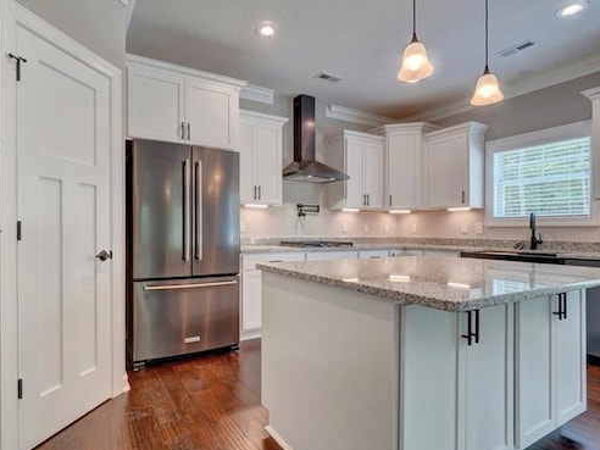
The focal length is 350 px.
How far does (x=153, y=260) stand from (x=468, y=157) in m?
3.73

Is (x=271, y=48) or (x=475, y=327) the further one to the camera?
(x=271, y=48)

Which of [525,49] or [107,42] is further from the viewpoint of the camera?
[525,49]

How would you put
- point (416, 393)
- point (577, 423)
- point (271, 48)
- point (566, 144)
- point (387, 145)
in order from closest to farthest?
point (416, 393), point (577, 423), point (271, 48), point (566, 144), point (387, 145)

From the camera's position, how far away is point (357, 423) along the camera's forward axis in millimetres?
1333

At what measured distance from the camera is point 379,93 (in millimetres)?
4406

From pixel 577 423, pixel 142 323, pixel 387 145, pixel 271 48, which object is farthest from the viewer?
pixel 387 145

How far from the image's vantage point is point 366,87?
422 cm

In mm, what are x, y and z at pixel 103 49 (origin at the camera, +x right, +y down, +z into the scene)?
(-1264, -1124, 2135)

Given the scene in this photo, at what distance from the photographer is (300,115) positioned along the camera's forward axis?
4416 millimetres

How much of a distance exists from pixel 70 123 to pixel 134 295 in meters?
1.39

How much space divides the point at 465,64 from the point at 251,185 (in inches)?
98.2

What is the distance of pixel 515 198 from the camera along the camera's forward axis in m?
4.27

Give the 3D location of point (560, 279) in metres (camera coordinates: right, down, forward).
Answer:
(1.08, 0.23, 1.56)

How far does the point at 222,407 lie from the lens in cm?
215

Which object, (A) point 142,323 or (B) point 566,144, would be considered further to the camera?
(B) point 566,144

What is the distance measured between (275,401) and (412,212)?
4.00 metres

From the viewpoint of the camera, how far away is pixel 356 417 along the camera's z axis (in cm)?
134

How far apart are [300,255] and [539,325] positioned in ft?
7.35

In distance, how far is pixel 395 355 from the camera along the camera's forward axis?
121 cm

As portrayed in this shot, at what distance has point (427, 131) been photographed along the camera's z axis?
482 cm

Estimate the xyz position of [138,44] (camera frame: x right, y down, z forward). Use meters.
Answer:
(-1.49, -1.66, 3.09)

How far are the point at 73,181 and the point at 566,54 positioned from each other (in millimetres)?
4352
